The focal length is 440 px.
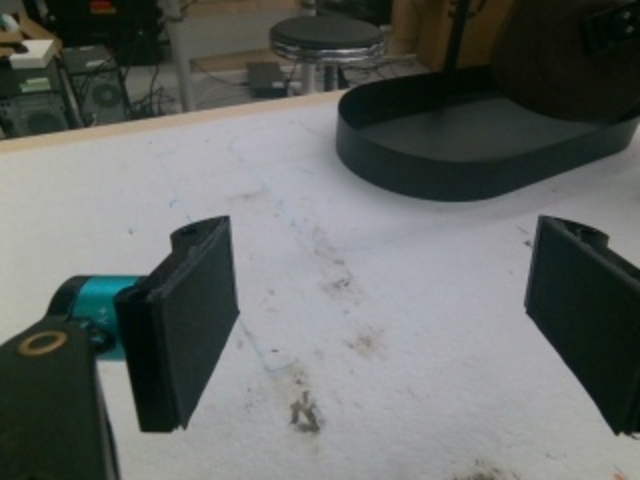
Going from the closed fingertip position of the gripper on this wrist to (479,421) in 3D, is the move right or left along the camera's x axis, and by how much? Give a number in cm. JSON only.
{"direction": "right", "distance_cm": 4.6}

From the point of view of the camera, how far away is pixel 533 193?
30.0 cm

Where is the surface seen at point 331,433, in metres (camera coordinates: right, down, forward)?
(0.004, 0.072, 0.162)

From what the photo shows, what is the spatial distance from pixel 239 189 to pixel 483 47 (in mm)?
2387

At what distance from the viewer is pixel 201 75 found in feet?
7.462

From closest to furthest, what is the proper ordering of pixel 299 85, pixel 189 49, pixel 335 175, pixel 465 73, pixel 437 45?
pixel 335 175, pixel 465 73, pixel 189 49, pixel 299 85, pixel 437 45

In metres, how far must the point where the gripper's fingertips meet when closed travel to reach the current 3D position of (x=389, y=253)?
0.135

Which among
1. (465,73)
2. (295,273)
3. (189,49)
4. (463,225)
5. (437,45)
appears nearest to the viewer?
(295,273)

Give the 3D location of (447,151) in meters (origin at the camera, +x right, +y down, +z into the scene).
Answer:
(0.103, -0.072, 0.345)

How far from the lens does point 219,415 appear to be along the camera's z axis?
0.552ft

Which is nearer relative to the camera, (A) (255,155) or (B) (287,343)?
(B) (287,343)

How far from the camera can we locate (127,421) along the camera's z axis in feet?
0.547

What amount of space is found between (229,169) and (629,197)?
28.8cm

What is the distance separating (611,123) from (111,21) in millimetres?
2503

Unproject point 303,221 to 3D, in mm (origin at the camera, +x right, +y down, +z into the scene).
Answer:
(-10, -12, 268)

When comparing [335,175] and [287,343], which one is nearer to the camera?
[287,343]

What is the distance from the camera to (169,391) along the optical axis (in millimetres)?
74

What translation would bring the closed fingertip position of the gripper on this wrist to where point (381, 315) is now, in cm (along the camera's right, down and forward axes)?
(1.4, 2.9, 9.6)

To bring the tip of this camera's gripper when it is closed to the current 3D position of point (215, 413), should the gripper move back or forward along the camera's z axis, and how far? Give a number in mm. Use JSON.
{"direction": "forward", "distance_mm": 56}

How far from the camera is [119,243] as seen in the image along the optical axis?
250 mm

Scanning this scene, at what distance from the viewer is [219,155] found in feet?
1.099

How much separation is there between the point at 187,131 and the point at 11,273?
0.589 feet

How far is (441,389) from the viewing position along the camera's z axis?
0.581ft

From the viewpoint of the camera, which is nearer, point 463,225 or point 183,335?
point 183,335

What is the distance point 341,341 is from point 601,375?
0.126m

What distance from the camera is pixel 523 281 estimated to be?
22.9cm

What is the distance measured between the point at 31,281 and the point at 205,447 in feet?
0.441
